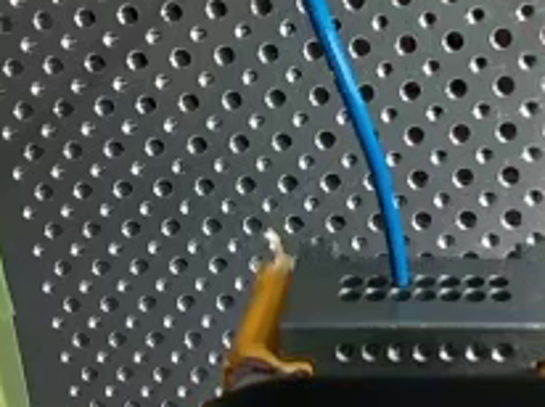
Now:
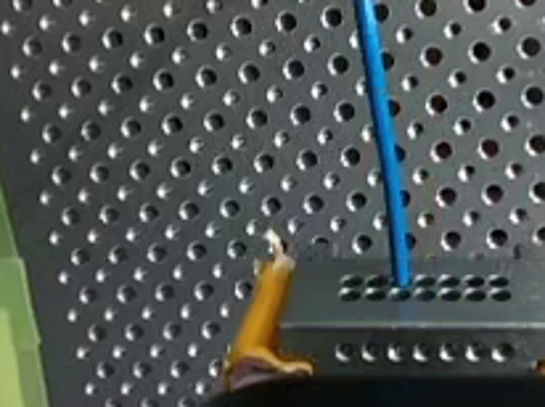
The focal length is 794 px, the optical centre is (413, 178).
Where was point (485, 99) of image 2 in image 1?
[457, 87]
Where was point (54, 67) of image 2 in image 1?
[24, 44]
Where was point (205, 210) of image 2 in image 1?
[179, 187]
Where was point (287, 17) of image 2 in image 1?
[262, 1]
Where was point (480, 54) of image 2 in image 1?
[453, 43]
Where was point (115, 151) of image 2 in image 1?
[87, 129]
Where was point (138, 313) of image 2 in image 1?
[113, 285]
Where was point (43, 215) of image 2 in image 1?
[16, 190]
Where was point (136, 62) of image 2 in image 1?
[108, 41]
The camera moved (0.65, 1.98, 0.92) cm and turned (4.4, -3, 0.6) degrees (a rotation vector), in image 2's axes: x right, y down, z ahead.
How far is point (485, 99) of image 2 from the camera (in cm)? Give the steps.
Match in image 1: (457, 87)
Lens distortion: small
Corrected for the turn = (457, 87) rotated by (-4.4, 3, -0.6) degrees = (498, 147)
Shift in y = 147 - 99 = 48 px
Pixels from centre = 147 - 178 = -31 px
Depth = (focal length * move down - pixels from centre * move ahead) / shift = (794 * 1.98 - (-31) * 0.92) / 48 = (1572.12 - (-28.52)) / 48 = 1600.64 / 48 = 33.3 cm
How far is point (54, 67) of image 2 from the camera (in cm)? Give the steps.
Match in image 1: (24, 44)
Lens distortion: small
Corrected for the turn = (24, 44) rotated by (-4.4, 3, -0.6) degrees = (77, 112)
Shift in y = 112 - 67 = 45 px
Pixels from centre = 112 - 178 = -66 px
Depth = (focal length * move down - pixels from centre * move ahead) / shift = (794 * 1.98 - (-66) * 0.92) / 45 = (1572.12 - (-60.72)) / 45 = 1632.84 / 45 = 36.3 cm
